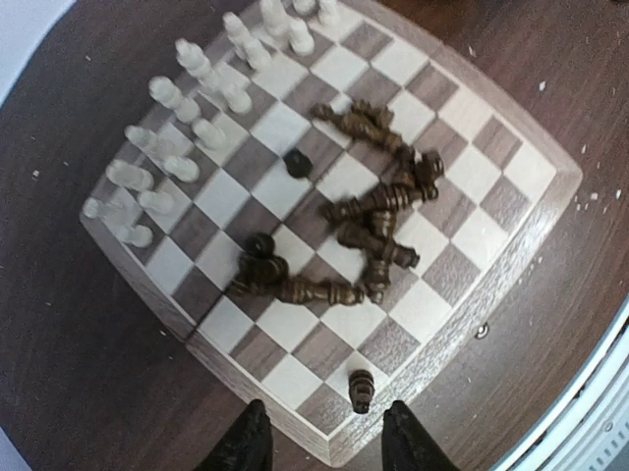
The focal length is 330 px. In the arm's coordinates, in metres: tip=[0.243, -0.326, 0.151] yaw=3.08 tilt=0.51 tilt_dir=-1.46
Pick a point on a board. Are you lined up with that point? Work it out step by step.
Board: pixel (562, 186)
Going straight down, the gripper lands at: (343, 342)
Error right in the picture ≈ 0.159 m
Error up in the picture ≈ 0.103 m
Picture right, in the arm's axes = (cos(yaw), sin(yaw)) = (cos(3.08), sin(3.08)) = (-0.998, 0.062)
Picture up, in the arm's axes = (-sin(yaw), cos(yaw)) = (-0.062, -0.998)
Move = error right × picture right + error up × picture up = 0.159 × (-0.998, 0.062) + 0.103 × (-0.062, -0.998) = (-0.165, -0.093) m
New position = tip + move = (0.243, -0.326) + (-0.165, -0.093) = (0.078, -0.419) m
Distance to move = √((-0.165)² + (-0.093)²) = 0.189 m
Lined up (within 0.02 m)? 0.189 ≥ 0.02, so no
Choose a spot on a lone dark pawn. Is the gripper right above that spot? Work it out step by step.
Lone dark pawn: pixel (298, 164)
Going straight down, the gripper lands at: (343, 342)
Error right in the picture ≈ -0.027 m
Error up in the picture ≈ 0.111 m
Picture right, in the arm's axes = (cos(yaw), sin(yaw)) = (cos(3.08), sin(3.08)) = (-0.998, 0.062)
Picture up, in the arm's axes = (-sin(yaw), cos(yaw)) = (-0.062, -0.998)
Move = error right × picture right + error up × picture up = -0.027 × (-0.998, 0.062) + 0.111 × (-0.062, -0.998) = (0.020, -0.112) m
New position = tip + move = (0.243, -0.326) + (0.020, -0.112) = (0.263, -0.438) m
Distance to move = √(0.020² + (-0.112)²) = 0.114 m
Lined up (within 0.02 m)? 0.114 ≥ 0.02, so no
